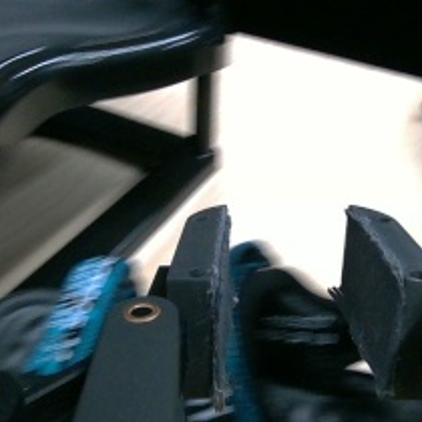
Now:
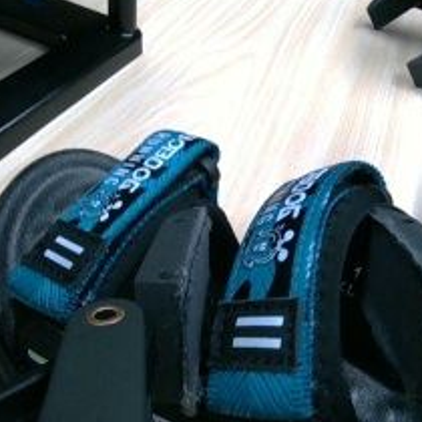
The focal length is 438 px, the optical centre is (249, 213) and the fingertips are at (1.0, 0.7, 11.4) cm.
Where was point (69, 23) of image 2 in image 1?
[157, 144]
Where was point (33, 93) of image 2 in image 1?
[131, 222]
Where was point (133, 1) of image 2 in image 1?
[212, 117]
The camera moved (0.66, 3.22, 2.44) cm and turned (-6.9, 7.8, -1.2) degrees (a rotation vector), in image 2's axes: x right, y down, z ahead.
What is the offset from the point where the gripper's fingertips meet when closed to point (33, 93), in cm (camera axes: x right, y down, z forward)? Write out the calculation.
In image 1: (131, 222)
Lens distortion: small
Without the rotation = (131, 222) rotated by (6.9, -7.8, 1.2) degrees = (64, 165)
Disparity in y = 165 - 93 = 72 px
Pixels from centre = 165 - 213 = -48 px
Depth = (focal length × move down - pixels from centre × move ahead) / disparity = (438 × 3.22 - (-48) × 2.44) / 72 = (1410.36 - (-117.12)) / 72 = 1527.48 / 72 = 21.2 cm
Right of the camera ≈ -10.6 cm
Down from the camera ≈ -5.9 cm
Offset = (right, down, depth) - fingertips = (-10.6, -5.9, 21.2) - (1.0, 0.7, 11.4) = (-11.6, -6.6, 9.8) cm
Would closing now pinch that exact spot? no
